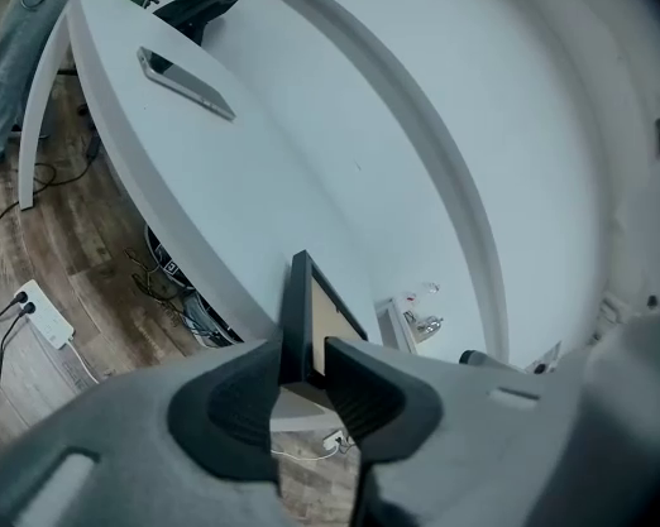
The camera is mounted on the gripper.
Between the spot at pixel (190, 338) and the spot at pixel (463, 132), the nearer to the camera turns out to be the spot at pixel (190, 338).
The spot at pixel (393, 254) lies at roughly 47.1 inches from the camera.
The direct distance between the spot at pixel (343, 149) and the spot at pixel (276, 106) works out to 19.0 inches.
